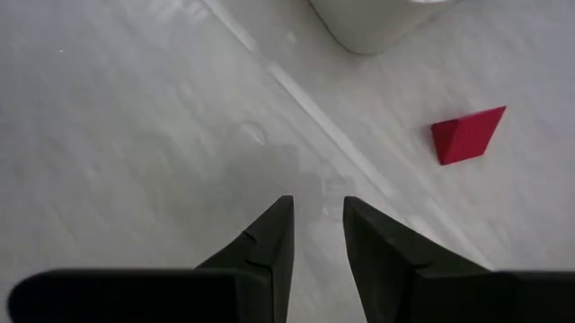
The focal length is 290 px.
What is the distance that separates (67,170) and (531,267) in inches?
12.60

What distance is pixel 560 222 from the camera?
20.3 cm

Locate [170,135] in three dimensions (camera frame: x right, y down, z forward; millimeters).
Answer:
(-76, -17, 191)

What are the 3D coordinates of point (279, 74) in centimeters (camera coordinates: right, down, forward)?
(-0.4, -5.9, 19.5)

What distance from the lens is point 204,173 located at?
0.628ft

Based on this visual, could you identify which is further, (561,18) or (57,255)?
(561,18)

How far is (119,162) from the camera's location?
18.9cm

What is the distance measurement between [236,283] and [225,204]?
0.524 feet

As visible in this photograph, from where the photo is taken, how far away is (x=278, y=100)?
195 mm

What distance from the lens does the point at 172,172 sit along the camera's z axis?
19.0 centimetres

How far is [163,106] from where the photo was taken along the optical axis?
0.191 metres

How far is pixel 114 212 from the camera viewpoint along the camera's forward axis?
188 mm

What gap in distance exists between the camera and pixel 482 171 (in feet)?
0.660

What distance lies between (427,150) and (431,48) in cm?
7.0

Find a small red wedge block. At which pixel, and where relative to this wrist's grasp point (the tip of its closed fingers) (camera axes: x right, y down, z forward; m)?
(467, 135), offset (0.105, -0.035, 0.075)

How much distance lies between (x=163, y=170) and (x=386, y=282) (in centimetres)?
16.1
